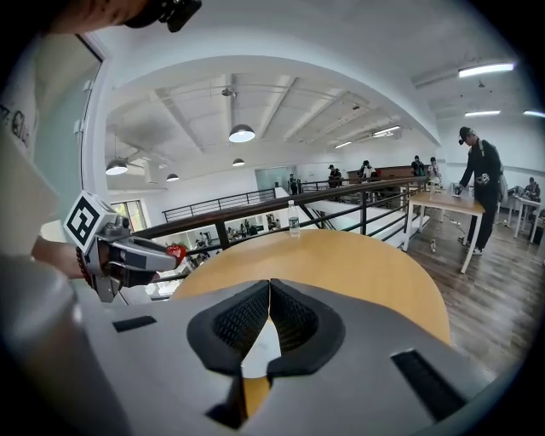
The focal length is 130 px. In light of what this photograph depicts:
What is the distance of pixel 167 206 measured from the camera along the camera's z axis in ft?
16.304

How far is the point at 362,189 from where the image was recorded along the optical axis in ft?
3.304

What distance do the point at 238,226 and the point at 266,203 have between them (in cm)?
459.7

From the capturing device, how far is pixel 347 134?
5324mm

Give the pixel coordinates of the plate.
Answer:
[259, 351]

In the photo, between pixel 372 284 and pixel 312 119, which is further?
pixel 312 119

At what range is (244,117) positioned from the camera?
3.835 m

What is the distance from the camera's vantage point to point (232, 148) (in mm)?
5443

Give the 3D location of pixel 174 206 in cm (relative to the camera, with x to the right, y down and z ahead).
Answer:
(-442.1, -43.4, 506.6)

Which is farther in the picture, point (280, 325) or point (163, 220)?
point (163, 220)

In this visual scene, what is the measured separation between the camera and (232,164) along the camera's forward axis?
5541 mm

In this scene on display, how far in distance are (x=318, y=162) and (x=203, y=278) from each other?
732.9cm

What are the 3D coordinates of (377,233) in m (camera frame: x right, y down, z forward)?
(1.434, 0.241, 1.458)

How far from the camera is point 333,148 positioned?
6.557 metres

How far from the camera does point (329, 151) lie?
6.531m

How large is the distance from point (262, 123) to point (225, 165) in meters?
2.464

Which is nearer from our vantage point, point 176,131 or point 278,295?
point 278,295

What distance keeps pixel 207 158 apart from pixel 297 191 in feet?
14.876
